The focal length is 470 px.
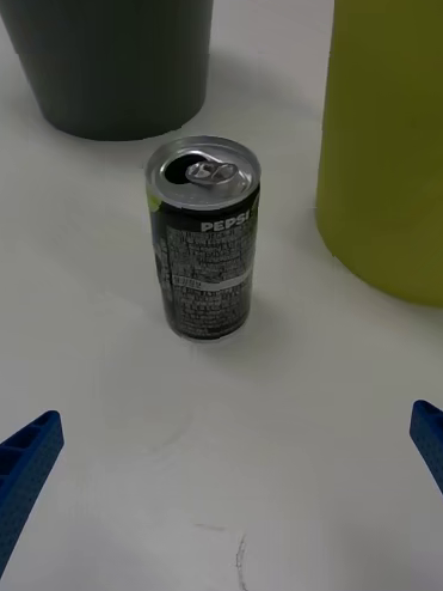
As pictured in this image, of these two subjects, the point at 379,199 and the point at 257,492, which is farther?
the point at 379,199

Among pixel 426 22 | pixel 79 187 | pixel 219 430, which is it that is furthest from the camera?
pixel 79 187

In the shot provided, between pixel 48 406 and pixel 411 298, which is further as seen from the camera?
pixel 411 298

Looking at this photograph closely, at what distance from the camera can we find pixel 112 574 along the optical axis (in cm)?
19.2

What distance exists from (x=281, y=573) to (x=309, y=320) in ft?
0.450

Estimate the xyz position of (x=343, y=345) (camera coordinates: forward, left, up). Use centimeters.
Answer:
(27.2, -7.1, -2.9)

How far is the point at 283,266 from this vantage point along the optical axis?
0.311 m

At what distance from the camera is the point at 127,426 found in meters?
0.236

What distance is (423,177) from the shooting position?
0.740ft

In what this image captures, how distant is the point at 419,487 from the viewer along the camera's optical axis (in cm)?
22.1

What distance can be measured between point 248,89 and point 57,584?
1.396 feet

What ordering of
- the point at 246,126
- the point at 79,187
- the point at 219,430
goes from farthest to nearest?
the point at 246,126 > the point at 79,187 > the point at 219,430

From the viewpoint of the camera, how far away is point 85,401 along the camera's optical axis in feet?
0.799

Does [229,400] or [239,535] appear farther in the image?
[229,400]

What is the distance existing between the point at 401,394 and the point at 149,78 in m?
0.293

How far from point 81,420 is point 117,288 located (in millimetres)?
89

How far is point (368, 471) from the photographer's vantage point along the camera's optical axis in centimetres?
22.5

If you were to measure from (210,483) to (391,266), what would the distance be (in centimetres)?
16.1

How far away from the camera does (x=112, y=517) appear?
20.6cm

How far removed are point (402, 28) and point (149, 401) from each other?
207 mm

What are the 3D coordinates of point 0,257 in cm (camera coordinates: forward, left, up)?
(30.8, 14.4, 2.5)

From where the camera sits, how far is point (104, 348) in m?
0.265

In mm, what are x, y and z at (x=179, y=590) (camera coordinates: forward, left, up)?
(189, 17, -119)
